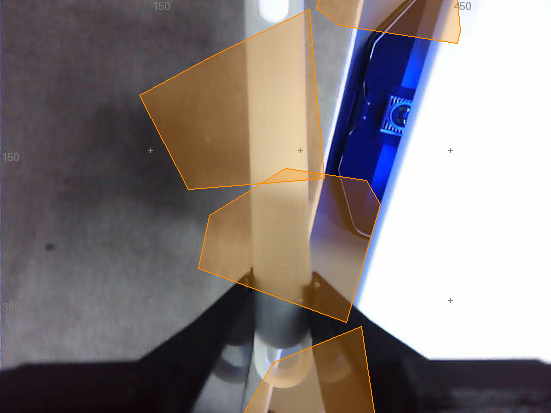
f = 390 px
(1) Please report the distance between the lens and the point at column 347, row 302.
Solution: 10.7 centimeters
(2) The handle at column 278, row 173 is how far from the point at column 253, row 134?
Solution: 1.4 centimeters
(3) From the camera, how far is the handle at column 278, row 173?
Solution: 11.4 centimeters
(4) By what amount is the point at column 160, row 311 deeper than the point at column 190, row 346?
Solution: 16.5 centimeters
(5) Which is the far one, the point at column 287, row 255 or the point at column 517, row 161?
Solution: The point at column 517, row 161
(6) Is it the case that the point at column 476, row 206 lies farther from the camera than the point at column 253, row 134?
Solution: Yes
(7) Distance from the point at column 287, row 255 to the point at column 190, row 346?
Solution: 4.1 centimeters
